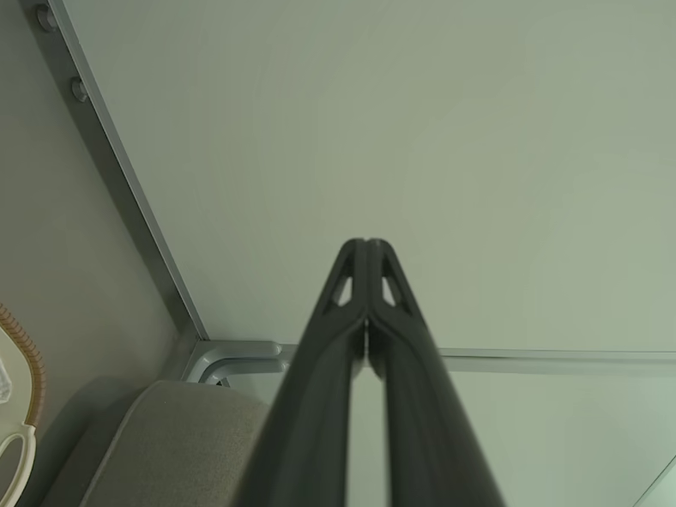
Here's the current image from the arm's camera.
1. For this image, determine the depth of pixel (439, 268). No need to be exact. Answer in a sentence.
Pixel (439, 268) has a depth from the camera of 72 centimeters.
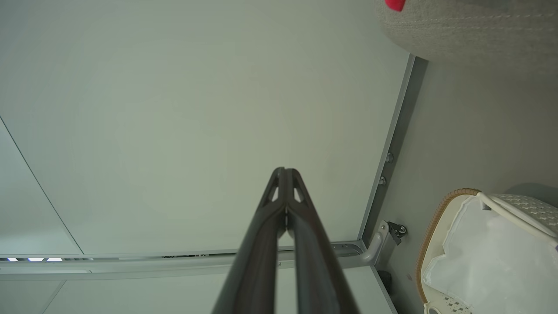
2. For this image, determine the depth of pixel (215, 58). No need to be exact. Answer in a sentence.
Pixel (215, 58) has a depth from the camera of 55 centimeters.
